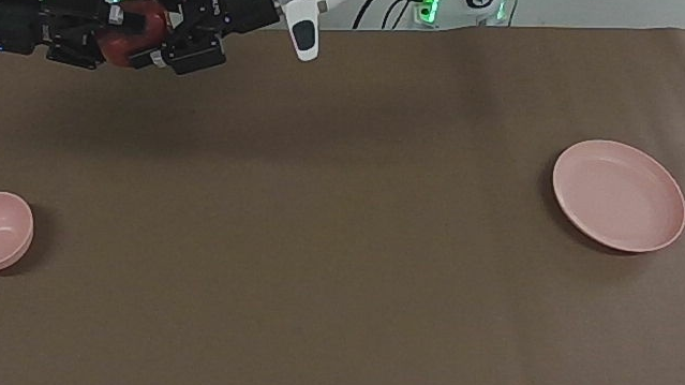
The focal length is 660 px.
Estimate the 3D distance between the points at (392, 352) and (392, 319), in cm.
4.8
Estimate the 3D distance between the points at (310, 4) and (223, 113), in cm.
46.4
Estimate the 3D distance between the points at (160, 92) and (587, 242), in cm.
72.6
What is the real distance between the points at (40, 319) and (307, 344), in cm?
36.7
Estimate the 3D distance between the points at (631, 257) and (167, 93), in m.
0.775
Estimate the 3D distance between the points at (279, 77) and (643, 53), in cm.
67.7
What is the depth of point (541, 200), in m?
1.023
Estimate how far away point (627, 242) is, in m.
0.980
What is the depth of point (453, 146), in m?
1.094
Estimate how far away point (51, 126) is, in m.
1.104
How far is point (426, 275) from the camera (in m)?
0.953
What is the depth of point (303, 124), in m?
1.115
